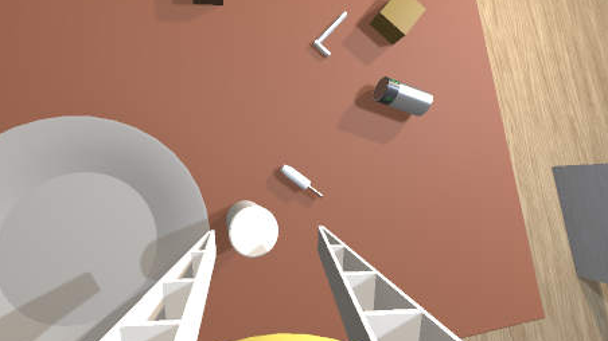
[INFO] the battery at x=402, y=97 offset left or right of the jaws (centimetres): 13.8 right
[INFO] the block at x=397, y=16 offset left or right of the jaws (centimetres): 14.2 right
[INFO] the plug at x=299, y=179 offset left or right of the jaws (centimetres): 3.3 right
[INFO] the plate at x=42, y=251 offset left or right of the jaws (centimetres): 17.6 left
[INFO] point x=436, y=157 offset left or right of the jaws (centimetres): 18.7 right
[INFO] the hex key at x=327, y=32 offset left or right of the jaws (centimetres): 6.9 right
